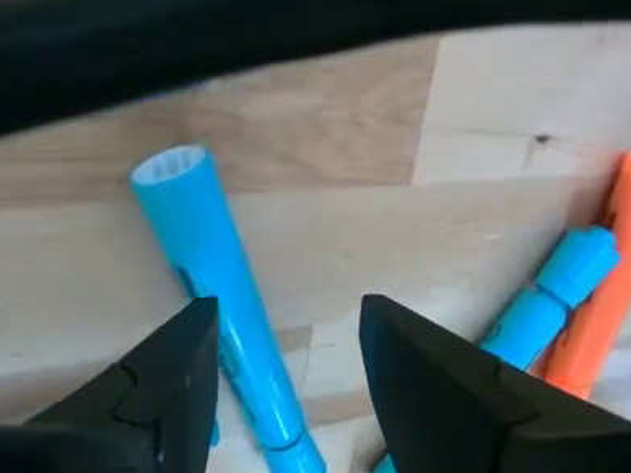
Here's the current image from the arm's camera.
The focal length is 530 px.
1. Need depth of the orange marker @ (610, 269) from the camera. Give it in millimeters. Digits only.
195
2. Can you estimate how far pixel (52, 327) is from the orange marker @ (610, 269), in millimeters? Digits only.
181
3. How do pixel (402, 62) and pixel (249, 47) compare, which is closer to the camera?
pixel (249, 47)
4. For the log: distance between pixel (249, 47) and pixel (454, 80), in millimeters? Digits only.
61
